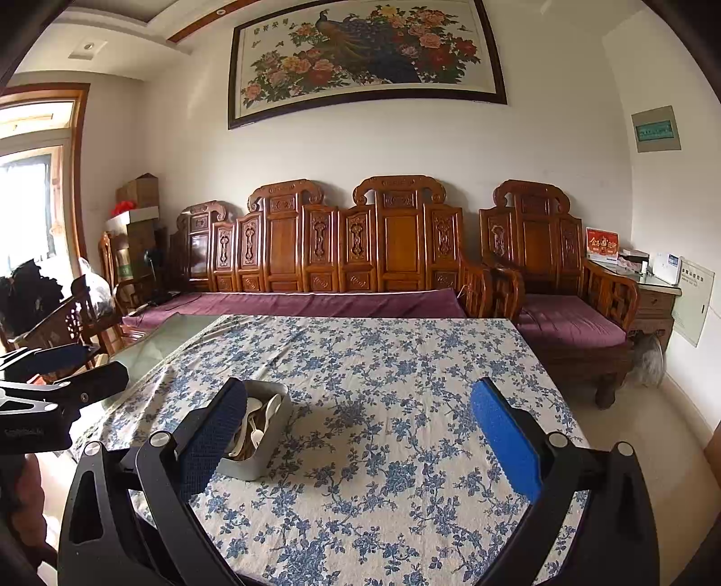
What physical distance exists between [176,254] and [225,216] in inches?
22.14

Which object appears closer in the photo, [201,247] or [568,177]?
[568,177]

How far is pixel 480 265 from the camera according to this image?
1065mm

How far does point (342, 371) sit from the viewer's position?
0.657 meters

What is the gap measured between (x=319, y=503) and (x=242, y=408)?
12.87 inches

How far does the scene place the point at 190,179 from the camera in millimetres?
1688

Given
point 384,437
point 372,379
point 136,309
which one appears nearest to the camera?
point 384,437

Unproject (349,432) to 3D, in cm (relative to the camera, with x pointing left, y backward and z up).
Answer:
(1.6, -46.6, -23.3)

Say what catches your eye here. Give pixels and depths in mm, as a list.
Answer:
- tin (266, 455): 389 mm
- armchair (554, 288): 1332 mm

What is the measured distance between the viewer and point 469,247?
150.4cm

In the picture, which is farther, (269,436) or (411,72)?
(411,72)

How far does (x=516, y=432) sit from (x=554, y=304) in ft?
4.695

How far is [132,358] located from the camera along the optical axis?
708 mm

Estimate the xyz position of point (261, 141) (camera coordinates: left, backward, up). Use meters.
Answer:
(0.642, -1.525, 1.075)

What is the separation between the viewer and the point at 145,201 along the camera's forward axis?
1.644 metres

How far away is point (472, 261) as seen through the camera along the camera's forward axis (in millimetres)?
1221

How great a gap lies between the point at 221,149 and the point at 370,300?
4.969 feet

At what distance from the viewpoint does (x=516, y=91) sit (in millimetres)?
1118
